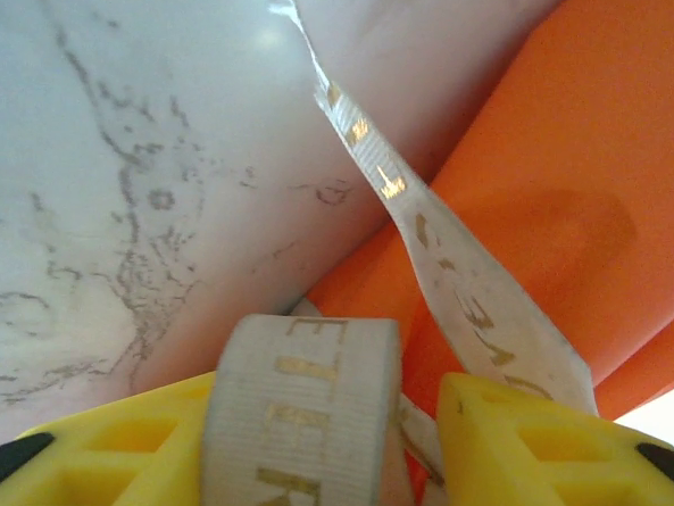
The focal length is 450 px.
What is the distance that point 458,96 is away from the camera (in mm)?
114

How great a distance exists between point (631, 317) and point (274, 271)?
0.085 metres

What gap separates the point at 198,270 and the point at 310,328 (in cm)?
3.3

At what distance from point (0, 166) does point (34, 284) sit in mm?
24

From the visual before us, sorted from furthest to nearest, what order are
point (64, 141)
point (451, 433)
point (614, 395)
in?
point (614, 395) > point (451, 433) > point (64, 141)

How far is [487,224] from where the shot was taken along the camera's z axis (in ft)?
0.310

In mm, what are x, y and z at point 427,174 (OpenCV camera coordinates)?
(28, -24, 135)

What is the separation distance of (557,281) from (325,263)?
2.60 inches

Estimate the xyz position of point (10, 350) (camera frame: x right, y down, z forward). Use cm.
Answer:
(-5.9, 1.8, 8.0)

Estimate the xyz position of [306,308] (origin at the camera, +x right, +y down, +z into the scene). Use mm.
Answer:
(-9, 17, 137)

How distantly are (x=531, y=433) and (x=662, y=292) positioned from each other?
2.00 inches

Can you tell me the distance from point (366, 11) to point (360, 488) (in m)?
0.075

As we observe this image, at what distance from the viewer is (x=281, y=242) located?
111mm

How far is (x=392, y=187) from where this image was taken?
8.6 cm

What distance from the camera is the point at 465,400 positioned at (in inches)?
3.02

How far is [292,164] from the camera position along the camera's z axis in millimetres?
92

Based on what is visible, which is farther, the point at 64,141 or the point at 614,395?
the point at 614,395

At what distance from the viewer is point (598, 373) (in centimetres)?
10.5

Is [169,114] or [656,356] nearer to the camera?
[169,114]

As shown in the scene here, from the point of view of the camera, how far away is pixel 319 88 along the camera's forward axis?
0.081 metres

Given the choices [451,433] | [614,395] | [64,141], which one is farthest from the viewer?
[614,395]

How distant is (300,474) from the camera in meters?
0.065
